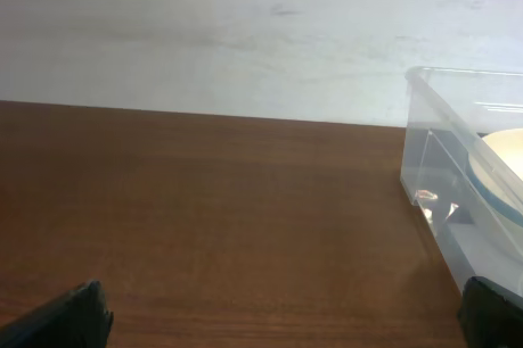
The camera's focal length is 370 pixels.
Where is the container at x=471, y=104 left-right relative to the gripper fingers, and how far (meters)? Right by 0.21 m.
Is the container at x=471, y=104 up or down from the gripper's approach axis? Down.
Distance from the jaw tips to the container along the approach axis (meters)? 0.35 m.
